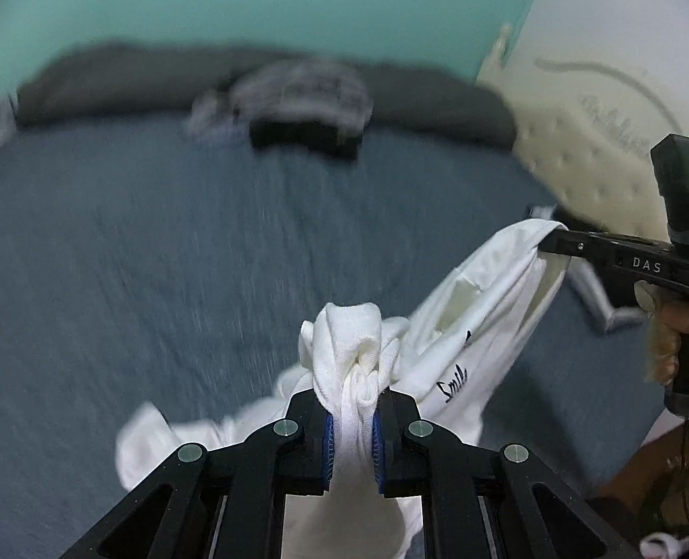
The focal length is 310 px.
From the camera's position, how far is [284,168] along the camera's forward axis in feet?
2.155

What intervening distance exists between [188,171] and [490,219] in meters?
0.719

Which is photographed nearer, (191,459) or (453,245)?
(191,459)

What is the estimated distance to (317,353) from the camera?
0.112 m

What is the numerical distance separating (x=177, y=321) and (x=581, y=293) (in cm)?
77.8

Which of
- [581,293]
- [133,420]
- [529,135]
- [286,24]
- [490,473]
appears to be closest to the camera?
[490,473]

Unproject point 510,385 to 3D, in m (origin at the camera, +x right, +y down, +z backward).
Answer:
(0.257, 0.165, -0.420)

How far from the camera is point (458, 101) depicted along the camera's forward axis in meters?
0.932

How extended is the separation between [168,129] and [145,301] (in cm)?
54.6

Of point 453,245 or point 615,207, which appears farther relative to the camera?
point 615,207

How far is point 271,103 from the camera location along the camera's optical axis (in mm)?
682

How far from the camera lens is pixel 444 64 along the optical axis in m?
1.113

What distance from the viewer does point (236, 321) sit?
0.388 meters

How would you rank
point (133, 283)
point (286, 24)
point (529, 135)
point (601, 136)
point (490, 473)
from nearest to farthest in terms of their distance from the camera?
point (490, 473)
point (133, 283)
point (601, 136)
point (286, 24)
point (529, 135)

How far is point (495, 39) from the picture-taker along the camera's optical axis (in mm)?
1005

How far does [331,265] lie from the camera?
1.627ft

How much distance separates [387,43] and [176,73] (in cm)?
83.0

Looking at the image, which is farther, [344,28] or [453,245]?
[344,28]

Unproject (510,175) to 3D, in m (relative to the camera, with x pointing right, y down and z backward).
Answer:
(0.580, -0.368, -0.951)

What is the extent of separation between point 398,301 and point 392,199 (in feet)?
0.935

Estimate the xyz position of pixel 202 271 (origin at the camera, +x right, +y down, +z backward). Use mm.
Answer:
(-203, -12, -420)

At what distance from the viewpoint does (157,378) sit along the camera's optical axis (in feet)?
1.001

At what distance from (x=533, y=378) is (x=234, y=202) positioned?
603 millimetres
